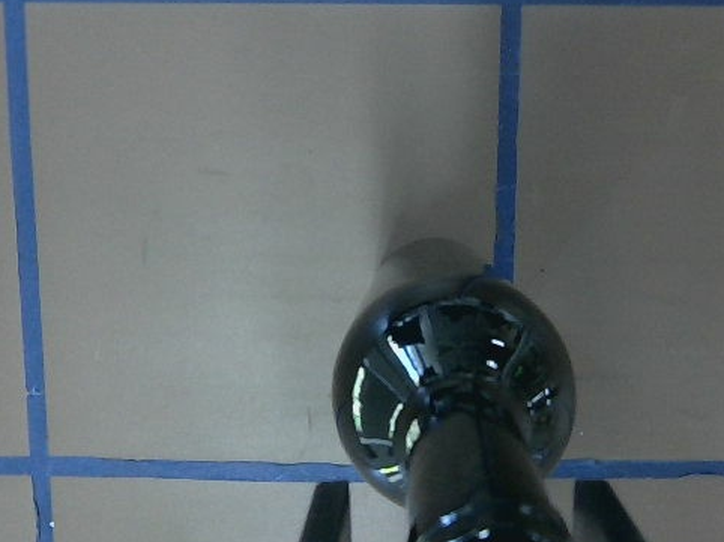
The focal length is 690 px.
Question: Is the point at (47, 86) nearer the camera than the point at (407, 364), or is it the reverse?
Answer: point at (407, 364)

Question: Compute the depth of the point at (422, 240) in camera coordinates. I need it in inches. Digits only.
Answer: 13.6

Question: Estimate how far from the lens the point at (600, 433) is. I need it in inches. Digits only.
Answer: 14.0

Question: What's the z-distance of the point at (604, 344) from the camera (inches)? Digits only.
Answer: 13.8

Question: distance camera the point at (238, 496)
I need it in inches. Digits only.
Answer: 14.7

